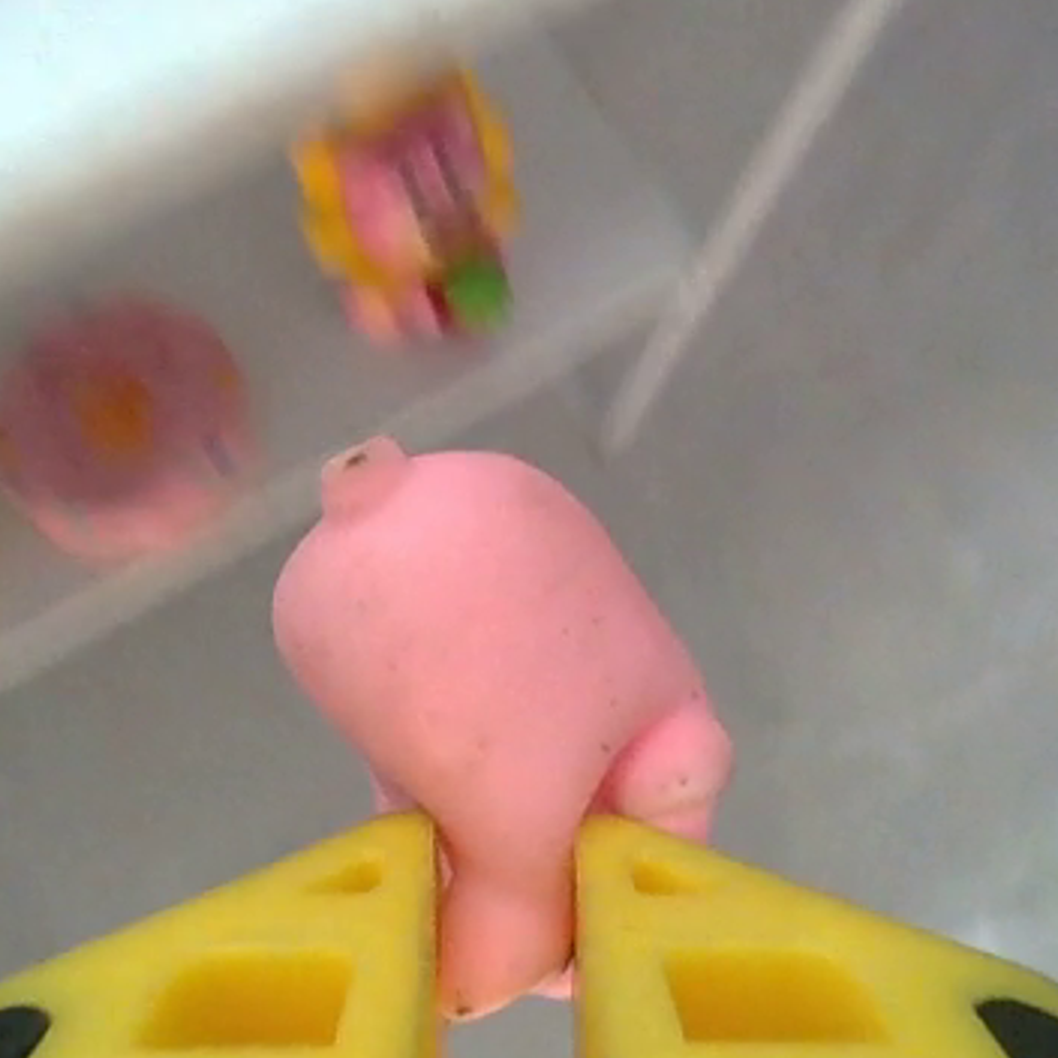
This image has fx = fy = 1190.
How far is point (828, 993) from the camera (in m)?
0.069
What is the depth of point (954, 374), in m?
0.507
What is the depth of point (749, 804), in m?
0.443
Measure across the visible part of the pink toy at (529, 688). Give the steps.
True size ≈ 2.7 cm
Opposite edges: (368, 761), (669, 625)
Apparent size = √((669 - 368)² + (761 - 625)²) = 330 px
